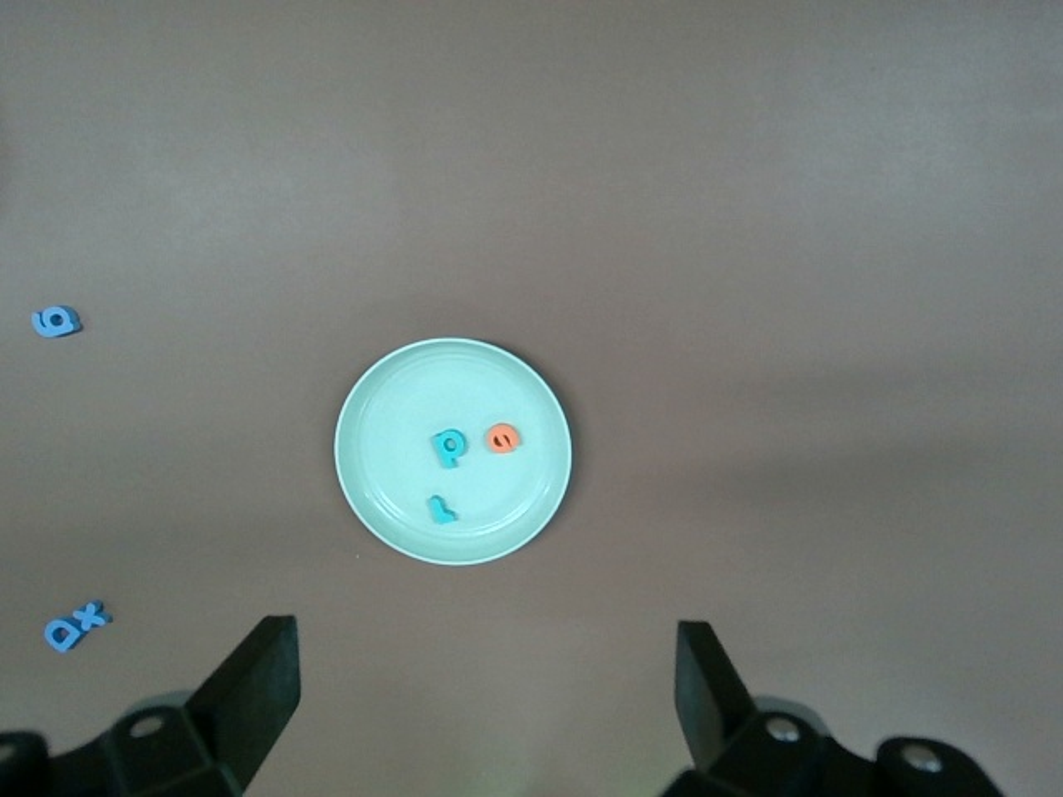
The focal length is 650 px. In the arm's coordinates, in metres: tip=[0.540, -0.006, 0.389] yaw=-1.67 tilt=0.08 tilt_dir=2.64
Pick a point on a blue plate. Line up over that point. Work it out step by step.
Blue plate: pixel (455, 493)
Going straight down, the gripper lands at: (532, 385)
Gap right in the image ≈ -0.071 m
Gap up in the image ≈ -0.098 m
Image right, in the arm's axes = (cos(yaw), sin(yaw)) = (cos(-1.67), sin(-1.67)) = (-0.099, -0.995)
Image up, in the arm's axes = (-sin(yaw), cos(yaw)) = (0.995, -0.099)
Move = gap right * image right + gap up * image up = -0.071 * (-0.099, -0.995) + (-0.098) * (0.995, -0.099) = (-0.090, 0.080) m
Target = tip + move = (0.540, -0.006) + (-0.090, 0.080) = (0.450, 0.074) m
Length of the move = sqrt((-0.090)^2 + 0.080^2) = 0.120 m
Already lined up (within 0.02 m)? 0.120 >= 0.02, so no
